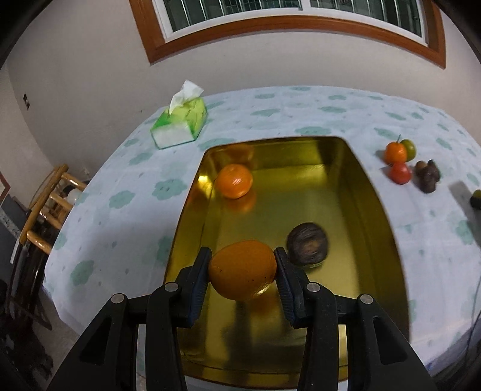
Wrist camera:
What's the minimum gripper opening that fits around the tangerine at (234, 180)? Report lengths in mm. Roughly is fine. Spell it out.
Forty-four millimetres.
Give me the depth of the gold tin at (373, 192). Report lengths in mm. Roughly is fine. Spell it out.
One hundred thirty-six millimetres.
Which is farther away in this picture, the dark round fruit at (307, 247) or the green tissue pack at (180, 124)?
The green tissue pack.
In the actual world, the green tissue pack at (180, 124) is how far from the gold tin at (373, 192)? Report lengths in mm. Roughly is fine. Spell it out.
Three hundred thirty-seven millimetres.
